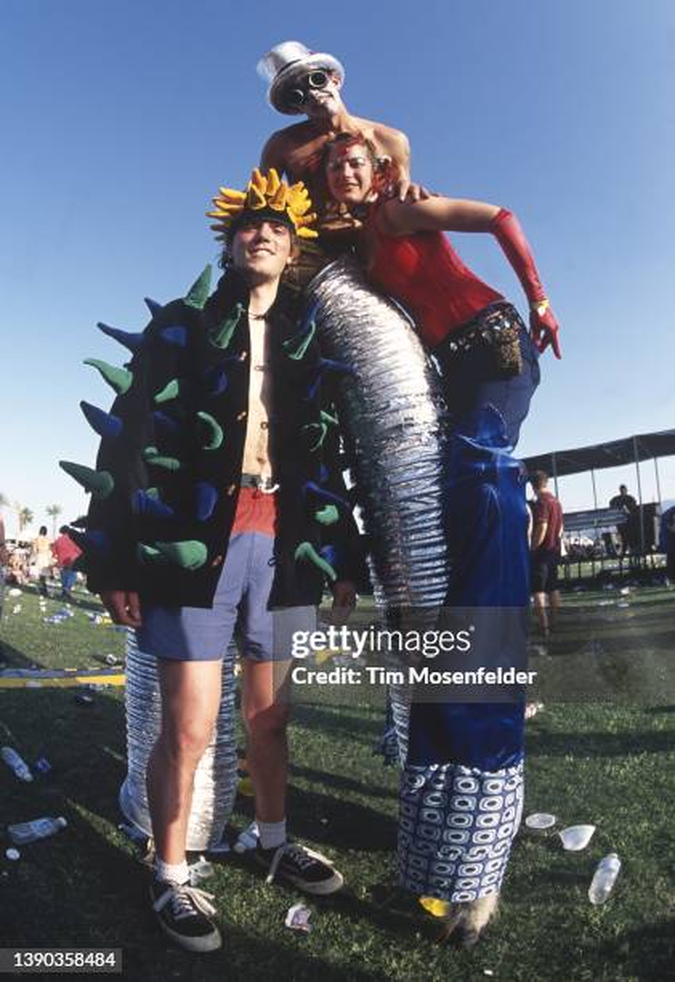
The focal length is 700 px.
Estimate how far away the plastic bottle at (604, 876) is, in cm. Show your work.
Opposite edges: (615, 853), (593, 906)
True size: about 20.2 cm
Size in the image = sqrt((615 - 593)^2 + (906 - 853)^2) = 57 px
Depth = focal length * true size / size in the image = 700 * 20.2 / 57 = 248.1 cm
